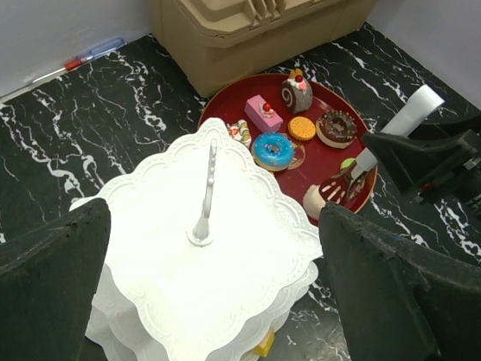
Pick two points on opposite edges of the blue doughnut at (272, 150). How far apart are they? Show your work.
Physical size ≈ 6.6 cm
Edge pixels: (253, 143), (293, 156)
Apparent size = √((293 - 253)² + (156 - 143)²) = 42 px
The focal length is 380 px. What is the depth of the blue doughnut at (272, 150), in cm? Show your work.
Distance = focal length × physical size / apparent size = 380 × 6.6 / 42 = 59.7 cm
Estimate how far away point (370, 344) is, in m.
0.098
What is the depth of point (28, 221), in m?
0.531
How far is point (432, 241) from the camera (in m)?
0.589
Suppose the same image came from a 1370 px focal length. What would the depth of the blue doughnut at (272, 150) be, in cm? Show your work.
Distance = focal length × physical size / apparent size = 1370 × 6.6 / 42 = 215.3 cm
